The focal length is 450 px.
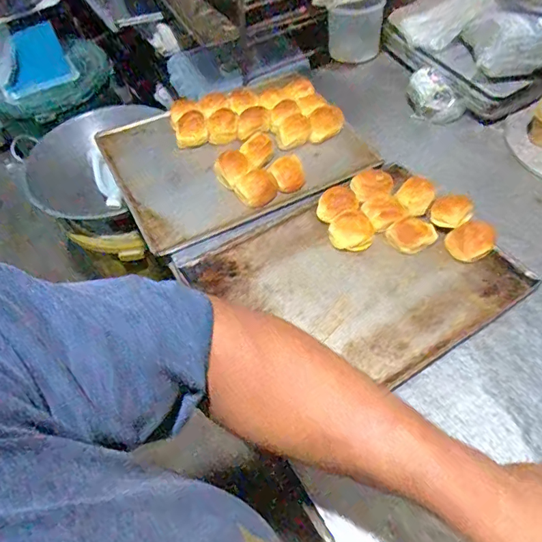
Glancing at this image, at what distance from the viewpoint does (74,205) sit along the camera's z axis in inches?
45.97

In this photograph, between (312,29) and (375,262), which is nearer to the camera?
(375,262)

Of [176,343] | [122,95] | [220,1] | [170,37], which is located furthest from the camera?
[122,95]

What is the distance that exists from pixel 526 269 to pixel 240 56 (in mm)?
767

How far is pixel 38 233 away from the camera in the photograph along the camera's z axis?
107.8cm

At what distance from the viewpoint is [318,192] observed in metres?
0.790

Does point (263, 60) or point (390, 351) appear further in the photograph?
point (263, 60)

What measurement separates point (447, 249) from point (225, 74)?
2.274ft

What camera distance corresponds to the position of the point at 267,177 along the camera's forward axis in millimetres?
779

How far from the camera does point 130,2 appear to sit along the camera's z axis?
1.129 m

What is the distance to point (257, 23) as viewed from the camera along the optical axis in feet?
3.253

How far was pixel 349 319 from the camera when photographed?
655 mm

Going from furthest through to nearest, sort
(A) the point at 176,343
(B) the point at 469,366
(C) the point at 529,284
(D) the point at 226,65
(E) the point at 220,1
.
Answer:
1. (D) the point at 226,65
2. (E) the point at 220,1
3. (C) the point at 529,284
4. (B) the point at 469,366
5. (A) the point at 176,343

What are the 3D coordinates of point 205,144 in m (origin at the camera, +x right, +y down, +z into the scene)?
(-0.124, -0.239, 0.856)

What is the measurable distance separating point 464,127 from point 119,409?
2.940 feet

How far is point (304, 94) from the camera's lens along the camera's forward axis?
90.4 centimetres

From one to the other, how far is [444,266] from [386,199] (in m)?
0.149

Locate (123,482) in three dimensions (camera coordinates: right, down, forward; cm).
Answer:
(-7.5, 10.7, 23.1)

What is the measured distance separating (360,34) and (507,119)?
0.363 meters

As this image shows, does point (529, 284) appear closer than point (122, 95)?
Yes

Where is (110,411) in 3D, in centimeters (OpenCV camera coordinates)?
(-8.5, 7.5, 24.2)

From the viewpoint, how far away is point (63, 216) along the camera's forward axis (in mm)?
1106

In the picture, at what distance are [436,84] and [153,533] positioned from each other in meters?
0.889
